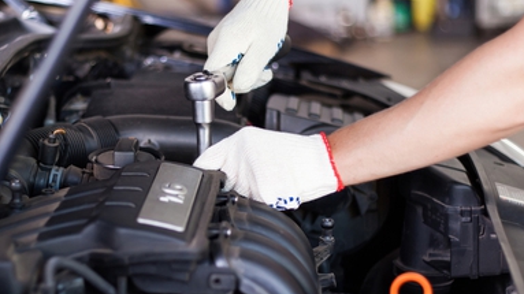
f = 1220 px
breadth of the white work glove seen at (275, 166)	0.10m
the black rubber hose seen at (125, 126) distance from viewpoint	1.82m
